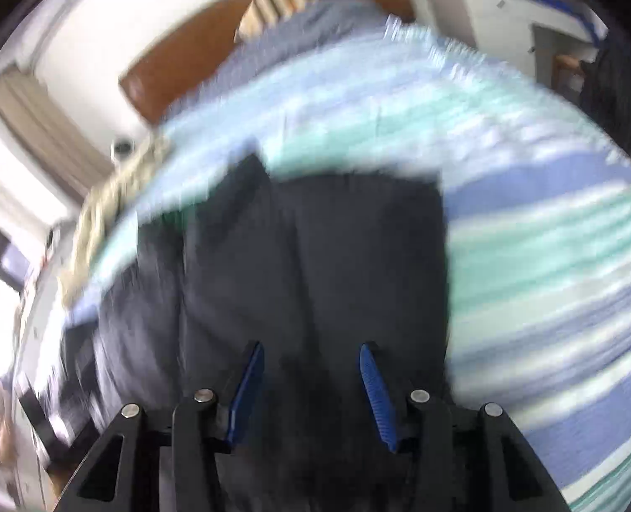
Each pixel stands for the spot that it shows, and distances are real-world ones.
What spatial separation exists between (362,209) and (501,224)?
0.364 ft

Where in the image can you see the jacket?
(315, 261)

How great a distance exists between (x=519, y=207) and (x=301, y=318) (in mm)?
190

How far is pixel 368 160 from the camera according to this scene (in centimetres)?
26.8

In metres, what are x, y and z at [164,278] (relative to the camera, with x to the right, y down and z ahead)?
(-0.176, 0.023, 0.265)

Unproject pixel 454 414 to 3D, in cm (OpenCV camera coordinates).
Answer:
(4.5, 5.0, 6.3)

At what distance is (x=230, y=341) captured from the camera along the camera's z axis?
18.1 centimetres

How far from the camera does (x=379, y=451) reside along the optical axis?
102 millimetres

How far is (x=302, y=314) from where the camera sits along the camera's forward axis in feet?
0.552

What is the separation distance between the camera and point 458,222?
0.178m

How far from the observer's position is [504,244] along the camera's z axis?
15.0 cm

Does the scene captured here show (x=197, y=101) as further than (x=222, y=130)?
Yes

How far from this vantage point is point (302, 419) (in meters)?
0.130

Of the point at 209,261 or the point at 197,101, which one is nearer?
the point at 209,261

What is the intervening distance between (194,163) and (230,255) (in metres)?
0.416

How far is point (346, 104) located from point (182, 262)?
0.354 metres

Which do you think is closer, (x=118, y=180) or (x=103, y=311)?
(x=103, y=311)

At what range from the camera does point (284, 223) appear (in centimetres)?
22.4
